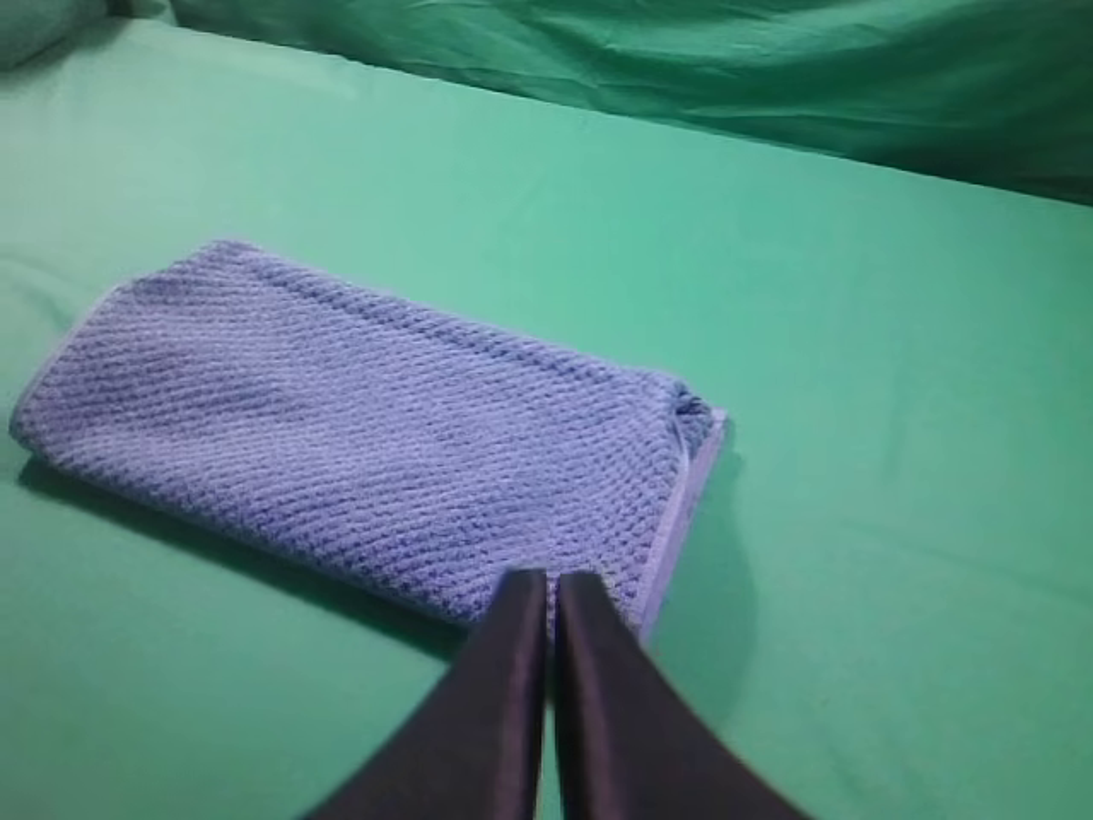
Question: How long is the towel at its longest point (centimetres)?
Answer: 39 cm

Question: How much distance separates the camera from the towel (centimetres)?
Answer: 48 cm

